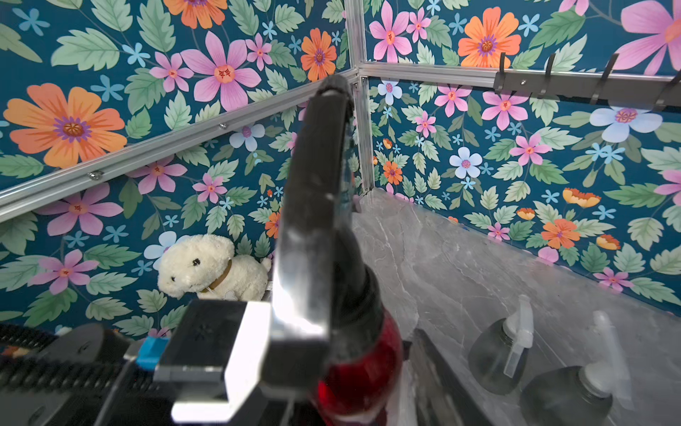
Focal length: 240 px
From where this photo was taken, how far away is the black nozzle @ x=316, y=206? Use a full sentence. The z-distance from the camera to the black nozzle @ x=316, y=206 is 4.8 cm.
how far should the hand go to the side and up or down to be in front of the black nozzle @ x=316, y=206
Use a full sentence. Before approaching the black nozzle @ x=316, y=206, the arm must first move 0.7 cm to the left and 6.7 cm up.
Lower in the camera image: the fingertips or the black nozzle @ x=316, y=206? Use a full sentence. In the camera image, the fingertips appear lower than the black nozzle @ x=316, y=206.
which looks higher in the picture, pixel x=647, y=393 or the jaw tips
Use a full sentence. The jaw tips are higher in the picture.
